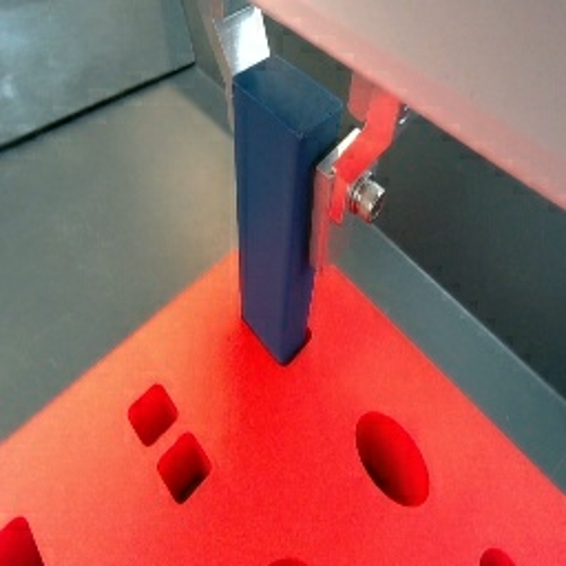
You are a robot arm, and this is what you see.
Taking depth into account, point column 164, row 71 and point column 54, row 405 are 32.0 centimeters apart.
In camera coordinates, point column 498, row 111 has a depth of 6.2 centimeters.
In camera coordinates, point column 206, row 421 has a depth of 16.6 centimeters.
